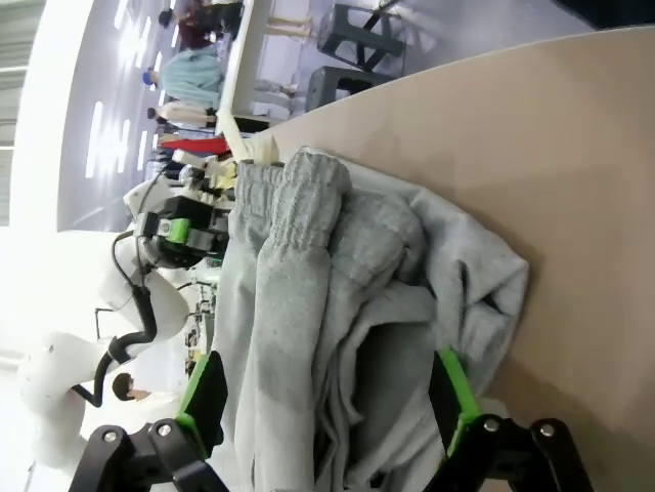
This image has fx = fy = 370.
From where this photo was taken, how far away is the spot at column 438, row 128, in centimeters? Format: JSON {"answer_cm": 17.8}
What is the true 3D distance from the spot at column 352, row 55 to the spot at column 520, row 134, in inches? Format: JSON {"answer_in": 87.5}
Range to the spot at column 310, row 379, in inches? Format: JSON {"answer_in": 5.4}
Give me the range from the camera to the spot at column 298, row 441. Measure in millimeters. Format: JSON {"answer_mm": 133}
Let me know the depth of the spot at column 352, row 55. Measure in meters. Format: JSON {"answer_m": 2.022}
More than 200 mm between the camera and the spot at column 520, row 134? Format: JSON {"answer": false}
